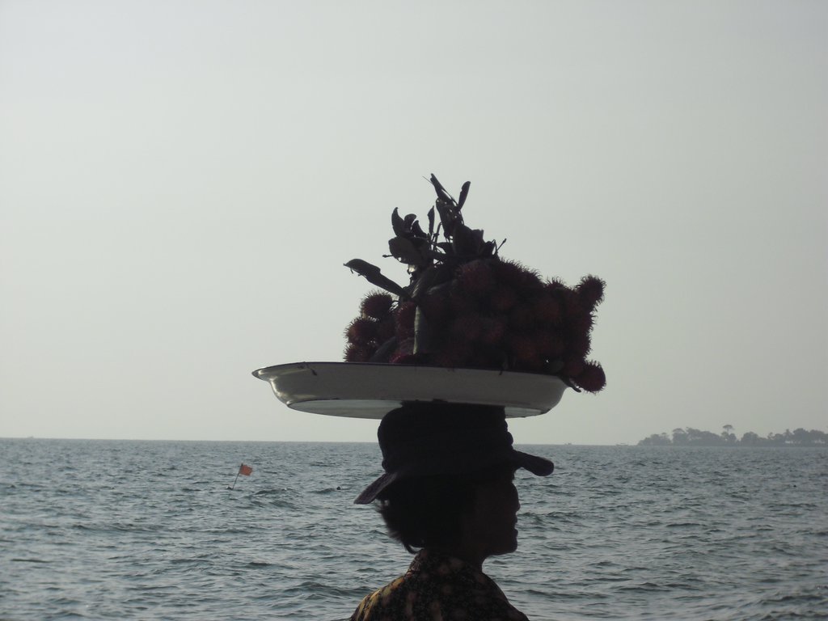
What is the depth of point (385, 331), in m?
4.108
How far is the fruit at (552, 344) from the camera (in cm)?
412.0
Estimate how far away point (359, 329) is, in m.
4.088
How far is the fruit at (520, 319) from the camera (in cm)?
412.0
